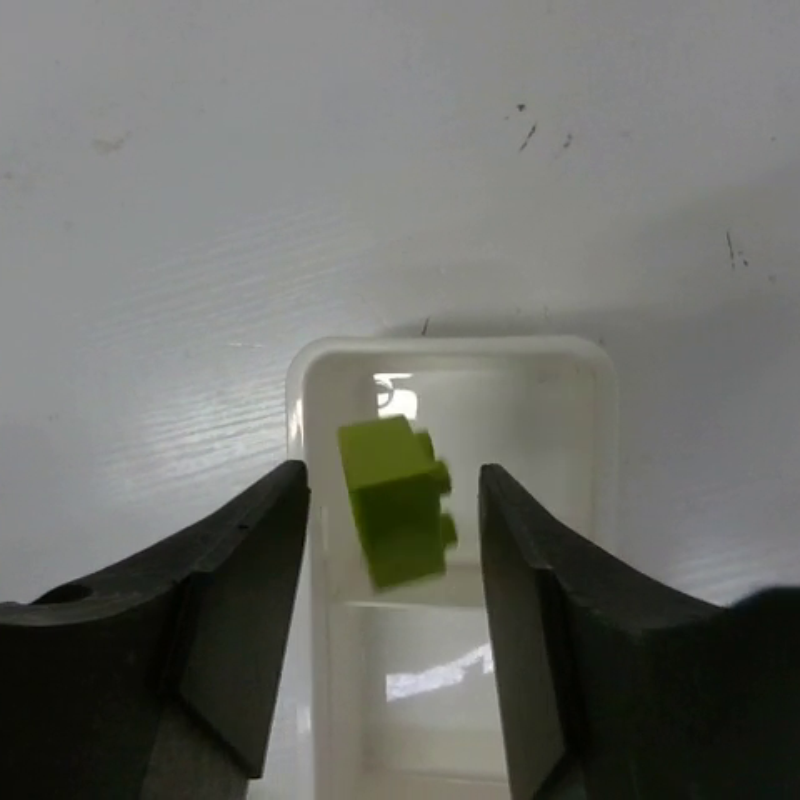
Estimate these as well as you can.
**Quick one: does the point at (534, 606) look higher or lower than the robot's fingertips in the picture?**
Lower.

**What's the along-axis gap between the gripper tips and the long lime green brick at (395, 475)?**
0.8cm.

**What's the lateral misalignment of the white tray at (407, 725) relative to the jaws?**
Right 0.2cm.

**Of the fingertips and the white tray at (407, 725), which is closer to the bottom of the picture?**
The white tray at (407, 725).

